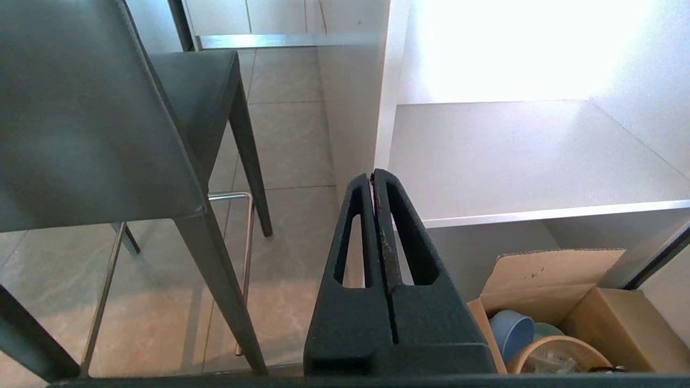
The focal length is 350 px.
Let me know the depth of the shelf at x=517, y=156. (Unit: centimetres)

Approximately 60.7 centimetres.

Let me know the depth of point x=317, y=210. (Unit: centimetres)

Approximately 113.9 centimetres.

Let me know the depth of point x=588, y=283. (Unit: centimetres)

Approximately 68.1 centimetres.

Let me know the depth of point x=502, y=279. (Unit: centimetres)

Approximately 63.7 centimetres.

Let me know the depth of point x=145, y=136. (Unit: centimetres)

Approximately 33.0 centimetres.

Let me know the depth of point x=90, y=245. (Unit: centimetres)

Approximately 101.4 centimetres.

